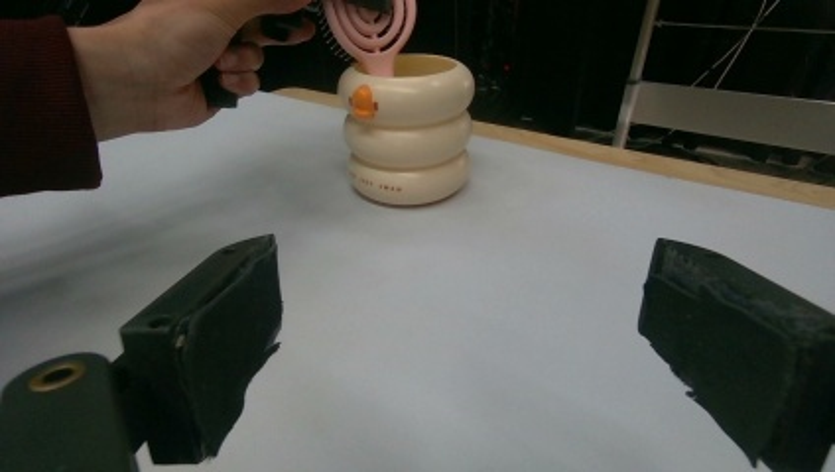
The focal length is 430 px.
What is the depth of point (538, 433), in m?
0.180
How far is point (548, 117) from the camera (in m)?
1.881
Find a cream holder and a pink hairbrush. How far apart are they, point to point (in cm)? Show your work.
Cream holder: at (406, 130), depth ≈ 30.4 cm
Pink hairbrush: at (373, 24), depth ≈ 29.9 cm
Offset in the image plane ≈ 7.8 cm
Depth offset = 30.4 - 29.9 = 0.5 cm
Total distance = sqrt(offset in the image plane^2 + depth offset^2) = sqrt(7.8^2 + 0.5^2) = 7.8 cm
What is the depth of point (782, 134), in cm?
135.7
